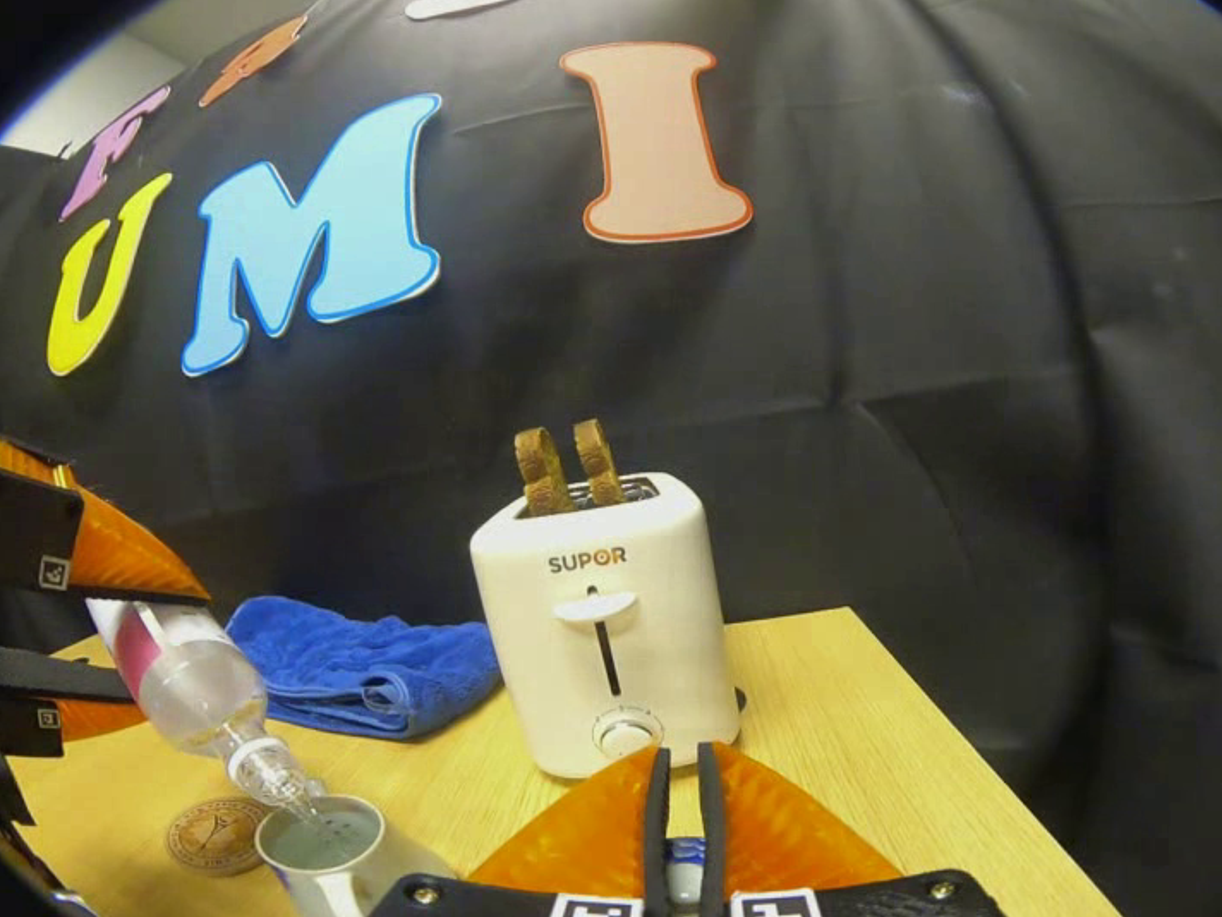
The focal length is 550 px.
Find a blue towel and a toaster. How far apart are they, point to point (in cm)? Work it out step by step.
Blue towel: pixel (380, 680), depth ≈ 32.5 cm
Toaster: pixel (594, 574), depth ≈ 23.9 cm
Difference across the image ≈ 19.8 cm
Depth difference = 32.5 - 23.9 = 8.6 cm
Total distance = sqrt(difference across the image^2 + depth difference^2) = sqrt(19.8^2 + 8.6^2) = 21.6 cm
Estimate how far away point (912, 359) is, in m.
0.421
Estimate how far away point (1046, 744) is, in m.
0.376
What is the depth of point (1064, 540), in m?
0.356
